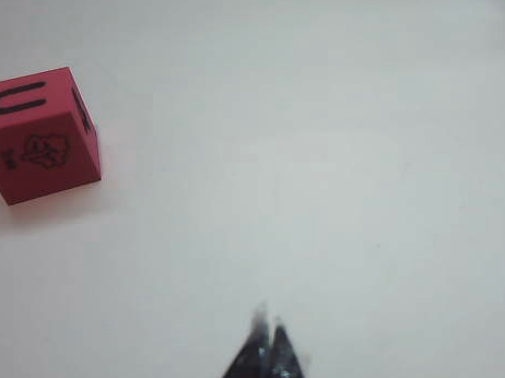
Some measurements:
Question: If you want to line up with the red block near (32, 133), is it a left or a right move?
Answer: The answer is left.

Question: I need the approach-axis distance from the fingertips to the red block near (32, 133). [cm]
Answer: That'd be 16.0 centimetres.

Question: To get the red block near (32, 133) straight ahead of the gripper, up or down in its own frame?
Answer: You'd move down.

